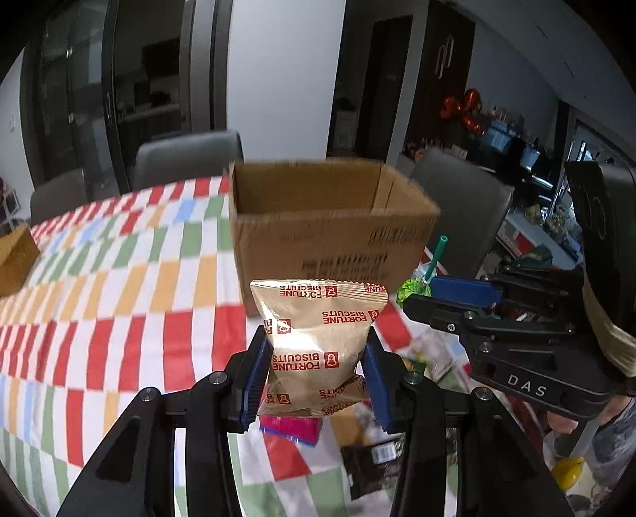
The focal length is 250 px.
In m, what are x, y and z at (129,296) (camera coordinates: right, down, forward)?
(-0.289, 0.041, 0.300)

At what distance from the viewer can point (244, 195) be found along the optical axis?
1.082ft

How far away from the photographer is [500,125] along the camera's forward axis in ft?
6.666

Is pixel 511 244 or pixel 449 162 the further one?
pixel 511 244

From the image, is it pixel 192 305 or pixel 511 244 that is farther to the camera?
pixel 511 244

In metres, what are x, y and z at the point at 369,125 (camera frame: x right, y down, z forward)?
(0.751, -2.022, 2.913)

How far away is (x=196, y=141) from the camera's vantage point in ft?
2.067

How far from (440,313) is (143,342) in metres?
0.333

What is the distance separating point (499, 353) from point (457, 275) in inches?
28.98

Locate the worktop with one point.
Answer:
[99,278]

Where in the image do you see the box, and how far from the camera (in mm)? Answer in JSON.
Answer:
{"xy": [330, 222], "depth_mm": 225}

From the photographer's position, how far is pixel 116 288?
307 mm

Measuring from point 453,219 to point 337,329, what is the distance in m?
0.763

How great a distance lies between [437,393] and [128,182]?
72.07 inches

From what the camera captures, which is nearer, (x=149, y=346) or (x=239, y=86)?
(x=149, y=346)

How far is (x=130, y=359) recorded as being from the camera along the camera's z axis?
233 mm

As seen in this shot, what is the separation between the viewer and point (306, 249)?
242 millimetres

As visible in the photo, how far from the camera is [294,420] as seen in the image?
0.690ft

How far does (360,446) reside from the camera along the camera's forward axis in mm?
193
